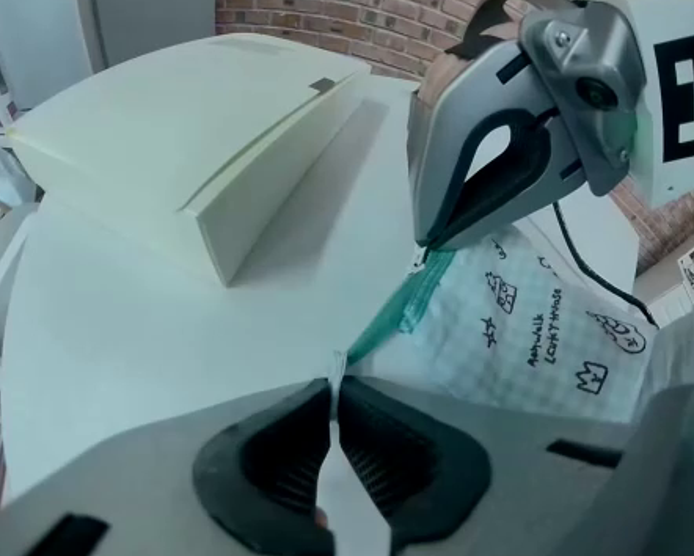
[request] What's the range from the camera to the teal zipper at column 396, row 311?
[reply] 12.5 centimetres
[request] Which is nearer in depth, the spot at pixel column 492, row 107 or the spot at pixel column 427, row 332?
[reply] the spot at pixel column 492, row 107
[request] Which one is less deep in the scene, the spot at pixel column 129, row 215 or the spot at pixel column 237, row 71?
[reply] the spot at pixel column 129, row 215
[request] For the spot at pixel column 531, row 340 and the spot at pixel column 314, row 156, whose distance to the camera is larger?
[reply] the spot at pixel column 314, row 156
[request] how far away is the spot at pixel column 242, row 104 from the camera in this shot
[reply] 11.0 centimetres
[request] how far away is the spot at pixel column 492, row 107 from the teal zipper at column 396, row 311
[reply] 10.6 centimetres
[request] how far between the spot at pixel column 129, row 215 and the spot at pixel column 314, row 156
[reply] 14.1 centimetres
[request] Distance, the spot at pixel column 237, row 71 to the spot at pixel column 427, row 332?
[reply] 22.7 centimetres
